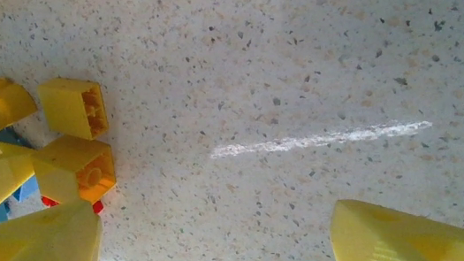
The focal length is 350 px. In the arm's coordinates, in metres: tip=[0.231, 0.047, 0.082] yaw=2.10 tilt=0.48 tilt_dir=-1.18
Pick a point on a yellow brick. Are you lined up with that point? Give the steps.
Yellow brick: pixel (71, 103)
Going straight down, the gripper lands at: (288, 107)
Gap right in the picture ≈ -0.122 m
Gap up in the picture ≈ -0.016 m
Picture right, in the arm's axes = (cos(yaw), sin(yaw)) = (cos(2.10), sin(2.10)) = (-0.505, 0.863)
Picture up, in the arm's axes = (-sin(yaw), cos(yaw)) = (-0.863, -0.505)
Move = gap right × picture right + gap up × picture up = -0.122 × (-0.505, 0.863) + (-0.016) × (-0.863, -0.505) = (0.075, -0.097) m
Target = tip + move = (0.231, 0.047) + (0.075, -0.097) = (0.306, -0.050) m
Length of the move = √(0.075² + (-0.097)²) = 0.123 m
Lined up (within 0.02 m)? 0.123 ≥ 0.02, so no
